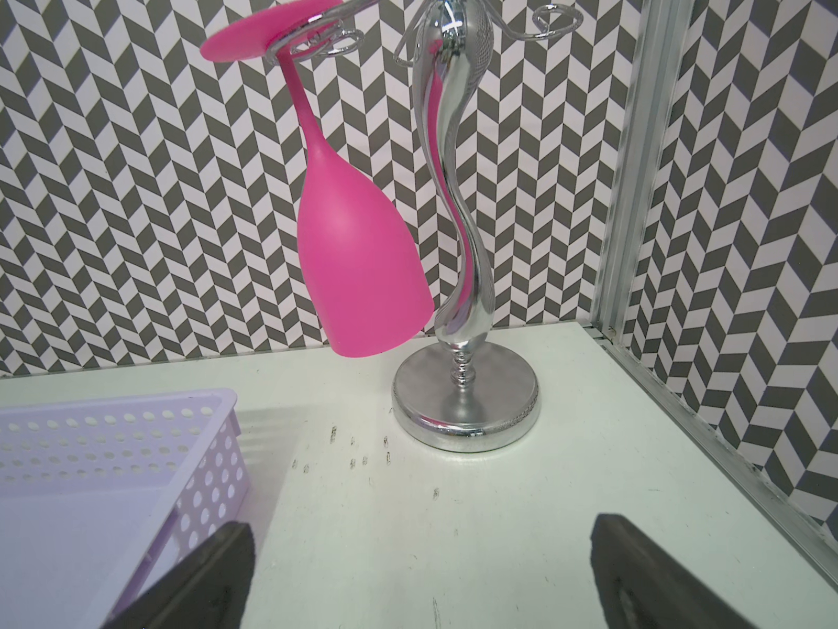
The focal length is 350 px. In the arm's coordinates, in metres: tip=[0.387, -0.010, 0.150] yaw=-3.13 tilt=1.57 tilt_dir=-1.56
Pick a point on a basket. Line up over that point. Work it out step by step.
Basket: pixel (50, 431)
Where the gripper would land: below the image
Gap right in the image ≈ -0.280 m
Gap up in the image ≈ 0.143 m
Image right, in the arm's axes = (cos(yaw), sin(yaw)) = (cos(-3.13), sin(-3.13)) = (-1.000, -0.012)
Image up, in the arm's axes = (-sin(yaw), cos(yaw)) = (0.012, -1.000)
Move = gap right · image right + gap up · image up = -0.280 · (-1.000, -0.012) + 0.143 · (0.012, -1.000) = (0.282, -0.140) m
Goal = tip + move = (0.387, -0.010) + (0.282, -0.140) = (0.669, -0.150) m
Distance to move = √(0.282² + (-0.140)²) = 0.315 m
Lined up already (within 0.02 m)? 0.315 ≥ 0.02, so no
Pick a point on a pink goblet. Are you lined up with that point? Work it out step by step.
Pink goblet: pixel (356, 260)
Where the gripper would land: below the image
Gap right in the image ≈ -0.026 m
Gap up in the image ≈ 0.143 m
Image right, in the arm's axes = (cos(yaw), sin(yaw)) = (cos(-3.13), sin(-3.13)) = (-1.000, -0.012)
Image up, in the arm's axes = (-sin(yaw), cos(yaw)) = (0.012, -1.000)
Move = gap right · image right + gap up · image up = -0.026 · (-1.000, -0.012) + 0.143 · (0.012, -1.000) = (0.028, -0.143) m
Goal = tip + move = (0.387, -0.010) + (0.028, -0.143) = (0.415, -0.153) m
Distance to move = √(0.028² + (-0.143)²) = 0.146 m
Lined up (within 0.02 m)? 0.146 ≥ 0.02, so no
